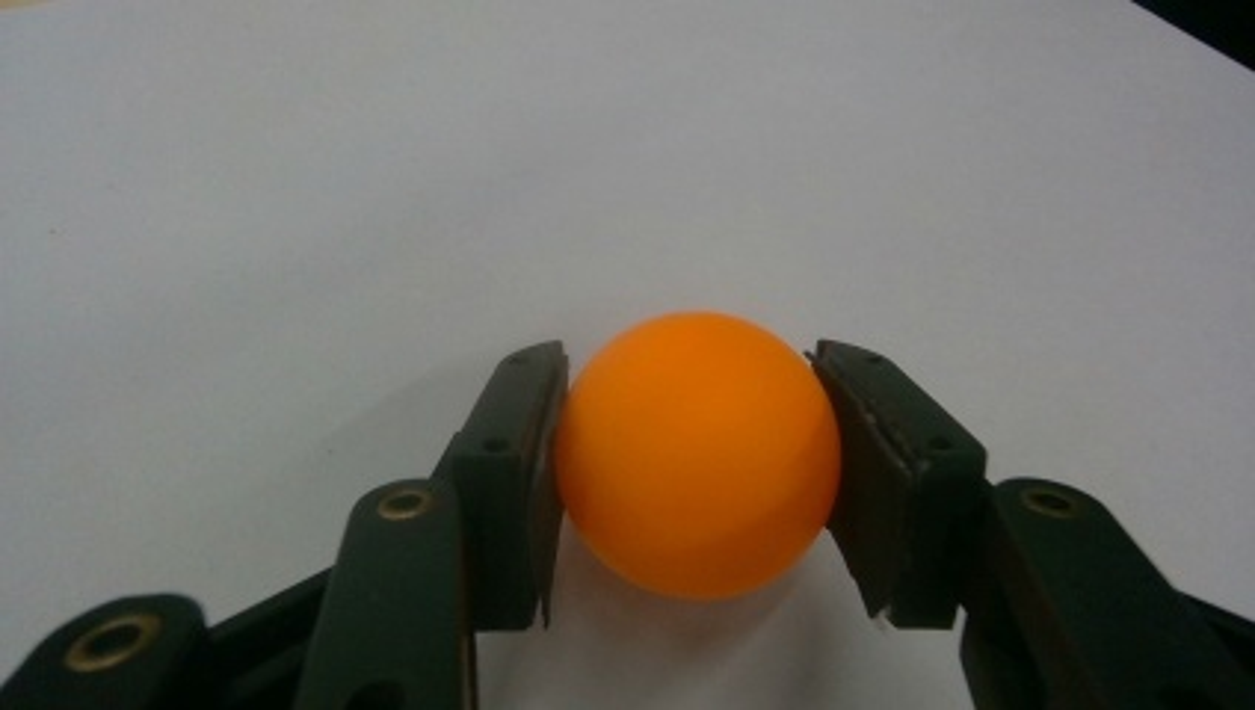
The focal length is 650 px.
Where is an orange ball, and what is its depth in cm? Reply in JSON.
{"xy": [700, 442], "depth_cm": 6.6}
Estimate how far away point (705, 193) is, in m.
0.16
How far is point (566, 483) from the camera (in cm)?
7.7
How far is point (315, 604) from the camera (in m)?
0.06
